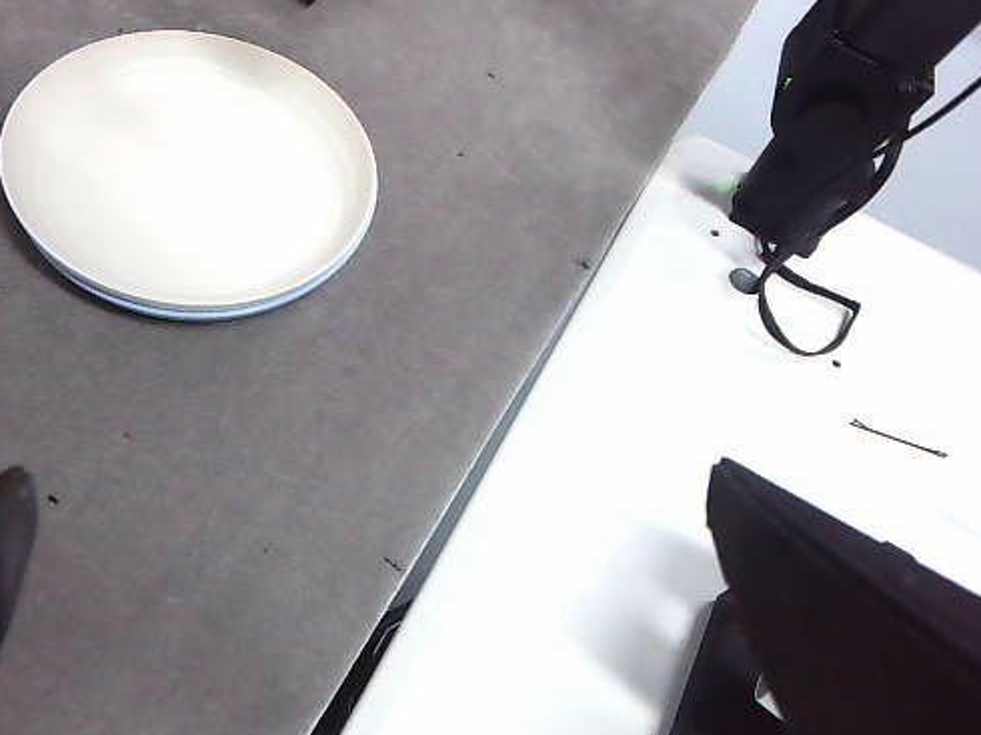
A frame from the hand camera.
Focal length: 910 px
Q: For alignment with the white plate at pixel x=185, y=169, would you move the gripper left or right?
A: left
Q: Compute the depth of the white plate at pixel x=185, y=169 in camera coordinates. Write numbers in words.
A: fifty-three centimetres
